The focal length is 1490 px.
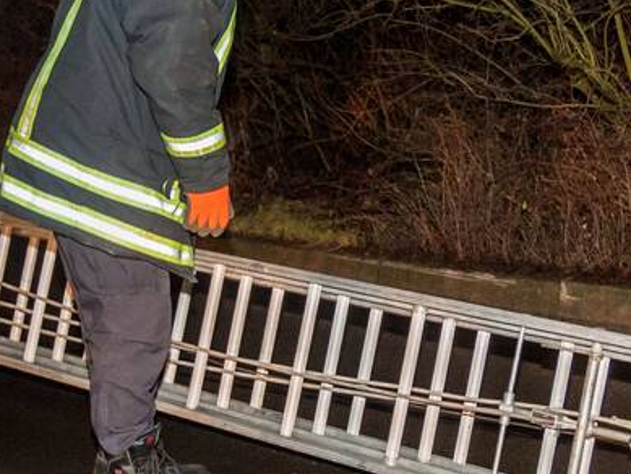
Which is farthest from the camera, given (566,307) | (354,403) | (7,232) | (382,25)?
(382,25)

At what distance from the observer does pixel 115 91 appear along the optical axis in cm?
446

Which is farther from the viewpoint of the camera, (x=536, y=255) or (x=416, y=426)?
(x=536, y=255)

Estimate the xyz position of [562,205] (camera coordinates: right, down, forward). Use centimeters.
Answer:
(135, -17, 809)

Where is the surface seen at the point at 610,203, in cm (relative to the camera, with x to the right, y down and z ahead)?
(157, -18, 782)

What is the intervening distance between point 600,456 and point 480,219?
115 inches

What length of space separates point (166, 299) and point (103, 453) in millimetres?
586

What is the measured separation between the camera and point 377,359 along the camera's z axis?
709 cm

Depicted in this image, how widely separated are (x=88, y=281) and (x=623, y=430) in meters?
1.79

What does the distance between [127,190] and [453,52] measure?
17.4 ft

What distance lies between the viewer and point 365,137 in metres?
9.85

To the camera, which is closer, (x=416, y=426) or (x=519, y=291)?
(x=416, y=426)

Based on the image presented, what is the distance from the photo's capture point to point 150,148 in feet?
14.8

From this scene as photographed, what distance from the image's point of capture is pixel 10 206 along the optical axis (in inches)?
184

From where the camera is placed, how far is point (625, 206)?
7.64 meters

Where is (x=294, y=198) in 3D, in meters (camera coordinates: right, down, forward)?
(-0.14, -0.27, 10.37)

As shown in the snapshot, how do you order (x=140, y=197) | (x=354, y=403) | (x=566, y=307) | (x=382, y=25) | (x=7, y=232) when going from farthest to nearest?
1. (x=382, y=25)
2. (x=566, y=307)
3. (x=7, y=232)
4. (x=354, y=403)
5. (x=140, y=197)

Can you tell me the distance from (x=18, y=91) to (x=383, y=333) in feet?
24.9

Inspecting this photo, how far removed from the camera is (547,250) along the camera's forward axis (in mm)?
8107

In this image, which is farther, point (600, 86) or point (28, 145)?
point (600, 86)

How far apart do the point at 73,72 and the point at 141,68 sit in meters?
0.34

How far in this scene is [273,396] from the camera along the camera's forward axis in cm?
692

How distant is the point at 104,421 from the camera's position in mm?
4817
